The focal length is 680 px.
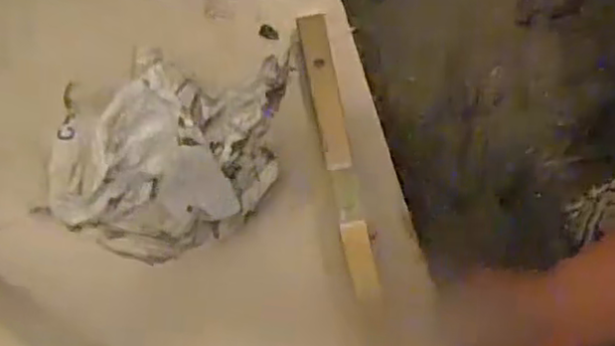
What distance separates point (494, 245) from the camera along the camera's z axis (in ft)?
1.855

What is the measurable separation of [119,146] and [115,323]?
0.143 meters

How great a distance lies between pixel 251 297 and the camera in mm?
537

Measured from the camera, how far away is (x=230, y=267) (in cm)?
54.4

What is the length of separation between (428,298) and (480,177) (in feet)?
0.377

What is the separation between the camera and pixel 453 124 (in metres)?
0.604

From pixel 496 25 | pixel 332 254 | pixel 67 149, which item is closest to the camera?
pixel 67 149

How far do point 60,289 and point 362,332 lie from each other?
237mm

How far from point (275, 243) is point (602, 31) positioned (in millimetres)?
336

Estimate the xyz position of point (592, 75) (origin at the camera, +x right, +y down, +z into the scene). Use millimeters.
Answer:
(240, -81, 574)

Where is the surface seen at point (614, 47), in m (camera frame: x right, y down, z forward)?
(0.265, -0.108, 0.592)

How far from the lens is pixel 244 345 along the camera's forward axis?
519 mm

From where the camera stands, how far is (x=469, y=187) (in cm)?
58.1

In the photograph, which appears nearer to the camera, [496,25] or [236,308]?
[236,308]

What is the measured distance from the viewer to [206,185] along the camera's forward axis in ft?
1.645

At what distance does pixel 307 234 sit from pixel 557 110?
236 millimetres

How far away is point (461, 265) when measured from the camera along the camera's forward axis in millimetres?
561

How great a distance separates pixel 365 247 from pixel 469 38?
217 millimetres

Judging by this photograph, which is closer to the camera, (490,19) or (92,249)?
(92,249)

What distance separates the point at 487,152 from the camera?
1.917ft

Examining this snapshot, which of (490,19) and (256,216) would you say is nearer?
(256,216)

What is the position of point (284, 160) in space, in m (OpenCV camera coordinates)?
(-0.019, -0.009, 0.572)

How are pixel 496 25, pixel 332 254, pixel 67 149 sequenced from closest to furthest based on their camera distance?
pixel 67 149, pixel 332 254, pixel 496 25
